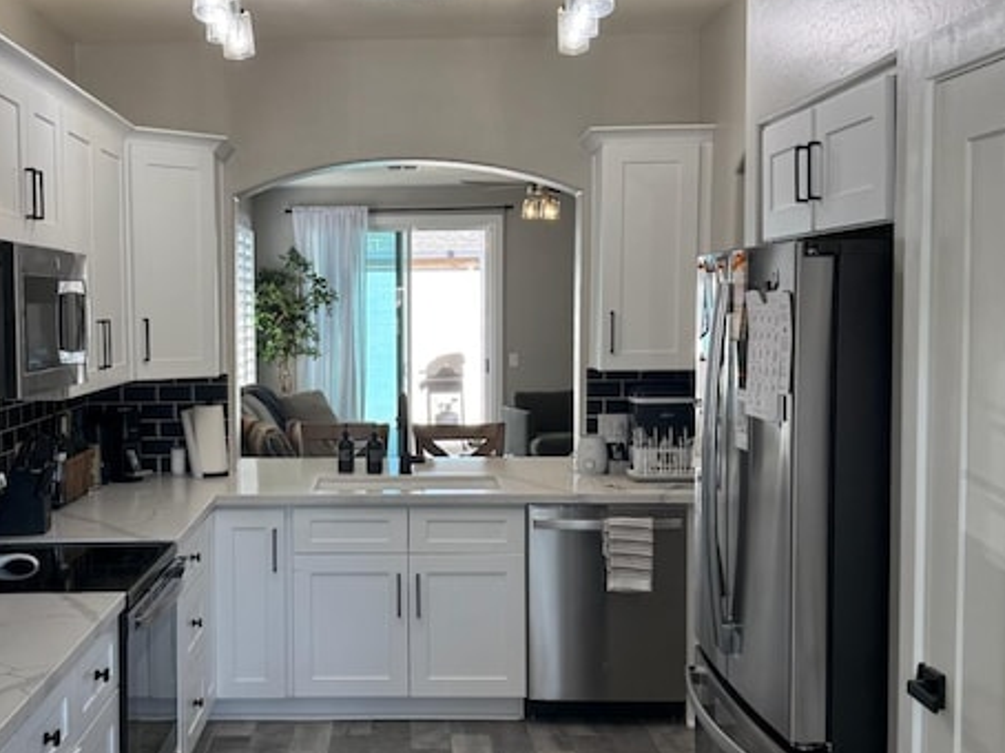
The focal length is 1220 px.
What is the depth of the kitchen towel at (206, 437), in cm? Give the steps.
Edges: (202, 405), (208, 478)
Real size: about 30.1 cm
Size in pixels = sqrt((208 - 202)^2 + (478 - 405)^2) = 73 px
Depth = focal length * real size / size in pixels = 1220 * 30.1 / 73 = 503.0 cm
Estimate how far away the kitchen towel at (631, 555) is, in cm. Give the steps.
Edges: (627, 516), (627, 594)
Real size: about 28.2 cm
Size in pixels = 594 - 516 = 78 px
Depth = focal length * real size / size in pixels = 1220 * 28.2 / 78 = 441.1 cm
